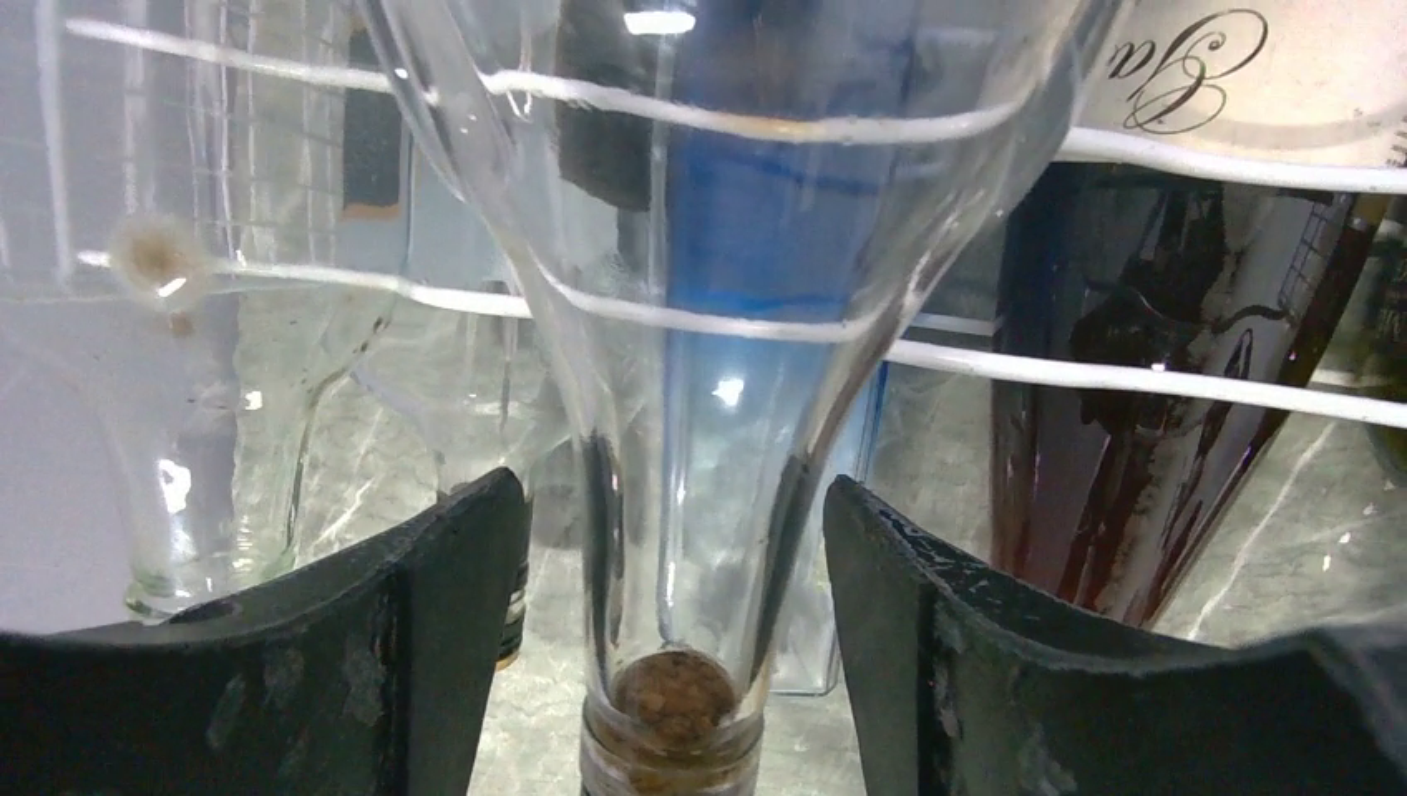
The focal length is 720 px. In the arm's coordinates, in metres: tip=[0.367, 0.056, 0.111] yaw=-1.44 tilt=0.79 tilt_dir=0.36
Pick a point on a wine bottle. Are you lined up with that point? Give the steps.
Wine bottle: at (1175, 272)
Going straight down, the gripper lands at: (752, 415)
Error right in the picture ~ 0.101 m
Error up in the picture ~ 0.046 m
Picture right, in the arm's axes = (cos(yaw), sin(yaw)) = (cos(-1.44), sin(-1.44)) = (0.130, -0.991)
Picture up, in the arm's axes = (-sin(yaw), cos(yaw)) = (0.991, 0.130)
Move = error right * picture right + error up * picture up = 0.101 * (0.130, -0.991) + 0.046 * (0.991, 0.130) = (0.059, -0.094) m
Target = tip + move = (0.367, 0.056) + (0.059, -0.094) = (0.426, -0.038) m
Length of the move = sqrt(0.059**2 + (-0.094)**2) = 0.111 m
Lined up (within 0.02 m)? 0.111 >= 0.02, so no
